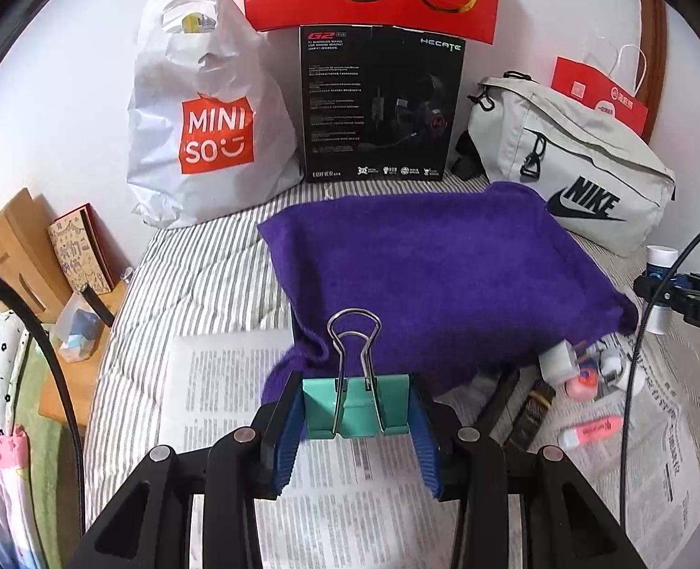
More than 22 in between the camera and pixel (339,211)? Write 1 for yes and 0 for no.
0
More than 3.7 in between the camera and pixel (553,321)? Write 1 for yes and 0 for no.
1
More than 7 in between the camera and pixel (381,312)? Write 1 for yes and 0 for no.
1
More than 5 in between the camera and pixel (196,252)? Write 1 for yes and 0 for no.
1
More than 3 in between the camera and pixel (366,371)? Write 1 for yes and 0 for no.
1
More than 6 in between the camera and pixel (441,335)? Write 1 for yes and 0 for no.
1
